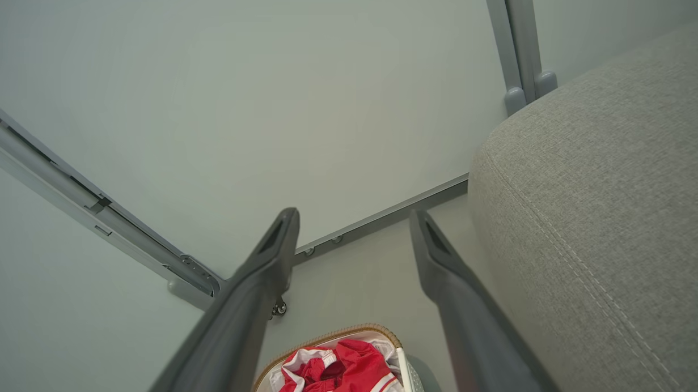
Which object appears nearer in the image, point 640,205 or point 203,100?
point 640,205

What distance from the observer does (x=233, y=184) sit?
0.683 metres

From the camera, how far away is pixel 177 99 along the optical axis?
0.552m

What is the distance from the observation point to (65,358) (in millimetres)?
464

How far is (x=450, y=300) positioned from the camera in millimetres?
73

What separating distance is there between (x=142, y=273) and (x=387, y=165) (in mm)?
649

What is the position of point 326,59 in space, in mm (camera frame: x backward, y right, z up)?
(-524, -43, 261)

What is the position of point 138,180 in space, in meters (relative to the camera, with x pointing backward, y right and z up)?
(-0.661, -0.517, 0.037)

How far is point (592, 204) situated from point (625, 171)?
0.035m

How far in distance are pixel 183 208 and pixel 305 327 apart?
44.4cm

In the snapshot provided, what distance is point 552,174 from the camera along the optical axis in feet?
0.834

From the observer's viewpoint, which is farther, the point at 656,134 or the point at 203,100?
the point at 203,100

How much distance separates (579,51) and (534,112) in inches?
14.21

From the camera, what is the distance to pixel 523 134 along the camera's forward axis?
310mm

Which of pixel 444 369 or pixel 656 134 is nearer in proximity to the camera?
pixel 656 134

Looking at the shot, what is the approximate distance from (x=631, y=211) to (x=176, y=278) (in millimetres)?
858

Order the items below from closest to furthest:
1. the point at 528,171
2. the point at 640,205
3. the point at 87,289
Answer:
the point at 640,205, the point at 528,171, the point at 87,289

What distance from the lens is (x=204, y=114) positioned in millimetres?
574

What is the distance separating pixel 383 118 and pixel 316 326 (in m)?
0.524

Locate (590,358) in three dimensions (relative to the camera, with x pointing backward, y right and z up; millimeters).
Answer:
(-187, 167, -113)

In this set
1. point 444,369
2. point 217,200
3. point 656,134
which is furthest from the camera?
point 217,200

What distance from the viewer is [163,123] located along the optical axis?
0.579 m

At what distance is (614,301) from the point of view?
0.177 metres
